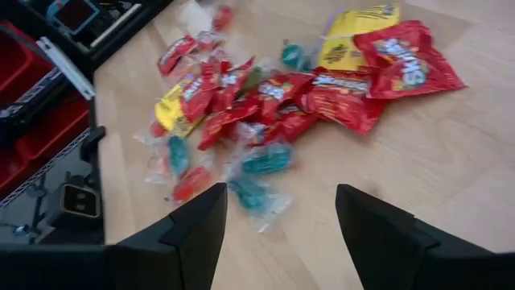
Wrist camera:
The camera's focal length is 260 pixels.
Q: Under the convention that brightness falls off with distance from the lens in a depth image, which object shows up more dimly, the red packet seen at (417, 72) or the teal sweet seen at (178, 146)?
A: the teal sweet
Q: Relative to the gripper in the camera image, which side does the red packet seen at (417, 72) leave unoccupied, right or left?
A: left
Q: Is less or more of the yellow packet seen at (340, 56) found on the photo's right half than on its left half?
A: more
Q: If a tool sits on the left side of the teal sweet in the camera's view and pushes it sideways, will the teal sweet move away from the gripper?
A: no
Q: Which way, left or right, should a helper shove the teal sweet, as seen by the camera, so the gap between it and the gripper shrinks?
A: right
